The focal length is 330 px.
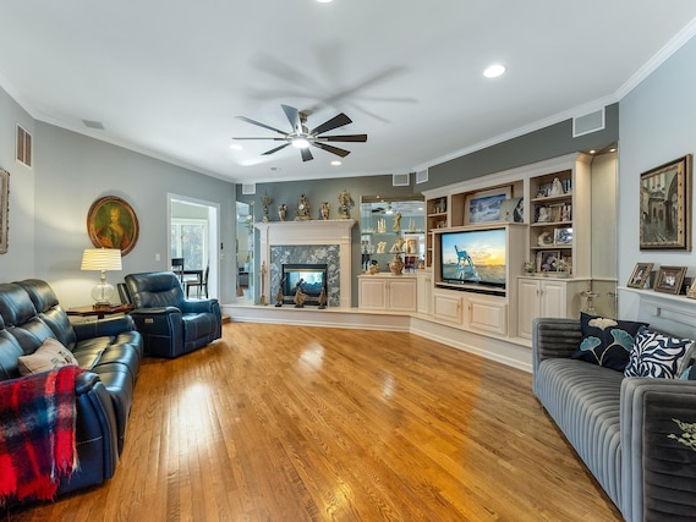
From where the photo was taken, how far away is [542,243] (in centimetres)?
405

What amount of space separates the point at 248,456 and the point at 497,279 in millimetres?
3485

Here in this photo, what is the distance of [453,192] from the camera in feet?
16.7

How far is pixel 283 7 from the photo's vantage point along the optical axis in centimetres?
205

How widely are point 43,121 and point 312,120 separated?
9.91ft

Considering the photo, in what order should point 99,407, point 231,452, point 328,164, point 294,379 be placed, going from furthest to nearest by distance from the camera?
point 328,164
point 294,379
point 231,452
point 99,407

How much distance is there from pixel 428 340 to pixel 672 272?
126 inches

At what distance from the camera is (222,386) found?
3373 millimetres

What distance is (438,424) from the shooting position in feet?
8.44

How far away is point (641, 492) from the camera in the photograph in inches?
56.4

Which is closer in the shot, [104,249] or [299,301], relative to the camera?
[104,249]

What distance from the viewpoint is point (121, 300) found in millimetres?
4444

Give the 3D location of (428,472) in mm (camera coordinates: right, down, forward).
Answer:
(497, 1297, 2013)

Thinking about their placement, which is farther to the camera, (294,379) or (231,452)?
(294,379)

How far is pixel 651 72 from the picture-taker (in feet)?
8.70

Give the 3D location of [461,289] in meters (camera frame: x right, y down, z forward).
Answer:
(1.66, 0.41, 4.76)

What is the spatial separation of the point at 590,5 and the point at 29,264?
545 centimetres

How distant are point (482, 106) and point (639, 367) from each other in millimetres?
2687

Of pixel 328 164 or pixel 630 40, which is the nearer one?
pixel 630 40

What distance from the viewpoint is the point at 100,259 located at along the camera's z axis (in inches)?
158

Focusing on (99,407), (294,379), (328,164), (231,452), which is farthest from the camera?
(328,164)

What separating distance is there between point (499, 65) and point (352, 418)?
3.10 meters

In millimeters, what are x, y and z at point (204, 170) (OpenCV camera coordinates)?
(-2623, -1662, 6147)
